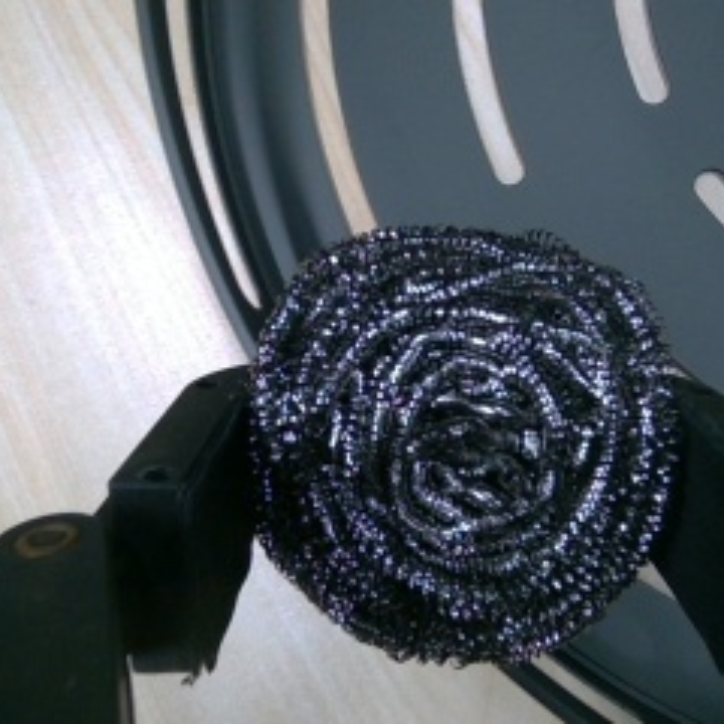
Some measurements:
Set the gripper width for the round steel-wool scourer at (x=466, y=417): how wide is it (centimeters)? 5.3 cm.
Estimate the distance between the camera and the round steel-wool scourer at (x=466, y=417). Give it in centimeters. 7.9 cm.
